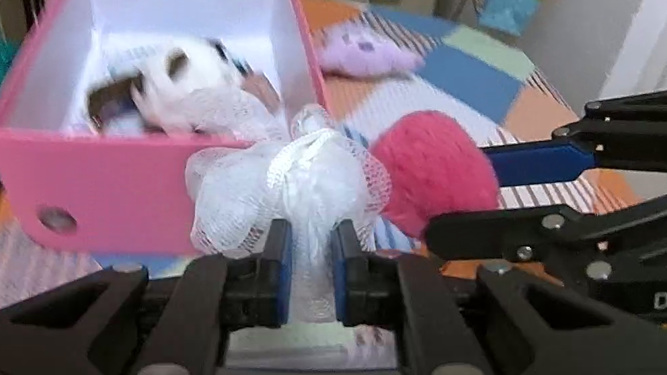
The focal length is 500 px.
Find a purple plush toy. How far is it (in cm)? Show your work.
Position in the image: (353, 50)
Edge pixels: (322, 46), (422, 60)
Size in the image = sqrt((422 - 322)**2 + (60 - 46)**2) = 101 px
Physical size ~ 10.6 cm
Depth = focal length * physical size / size in the image = 500 * 10.6 / 101 = 52.5 cm
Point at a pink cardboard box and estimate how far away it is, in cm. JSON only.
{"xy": [84, 189], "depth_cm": 27.9}
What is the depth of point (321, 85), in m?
0.34
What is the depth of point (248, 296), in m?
0.10
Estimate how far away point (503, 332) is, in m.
0.07
